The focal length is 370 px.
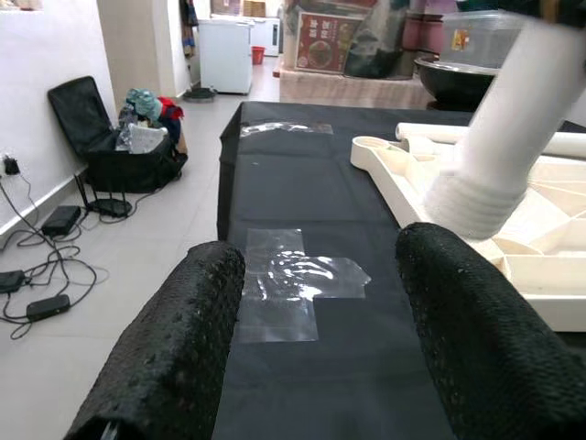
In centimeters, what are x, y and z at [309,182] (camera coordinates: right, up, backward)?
(1.5, 4.6, -46.4)

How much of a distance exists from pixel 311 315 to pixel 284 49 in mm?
1150

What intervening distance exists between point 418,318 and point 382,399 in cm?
14.6

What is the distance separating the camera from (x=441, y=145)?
1.590ft

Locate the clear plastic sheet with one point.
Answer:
[293,280]

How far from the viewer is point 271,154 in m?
0.537

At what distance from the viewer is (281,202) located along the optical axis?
1.365ft

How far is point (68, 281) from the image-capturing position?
119.3 cm

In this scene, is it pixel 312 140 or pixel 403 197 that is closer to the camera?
pixel 403 197

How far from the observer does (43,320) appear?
1055 mm

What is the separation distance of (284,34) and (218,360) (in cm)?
129.9

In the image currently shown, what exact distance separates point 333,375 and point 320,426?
0.113 ft

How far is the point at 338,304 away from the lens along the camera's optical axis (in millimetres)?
282

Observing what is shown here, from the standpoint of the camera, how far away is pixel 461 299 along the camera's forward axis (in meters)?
0.070

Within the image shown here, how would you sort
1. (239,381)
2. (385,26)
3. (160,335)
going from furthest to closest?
(385,26), (239,381), (160,335)

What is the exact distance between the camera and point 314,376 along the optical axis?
224mm

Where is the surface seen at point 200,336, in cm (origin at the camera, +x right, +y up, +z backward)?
(-1.7, -2.0, -6.5)

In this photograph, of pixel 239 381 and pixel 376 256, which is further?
pixel 376 256
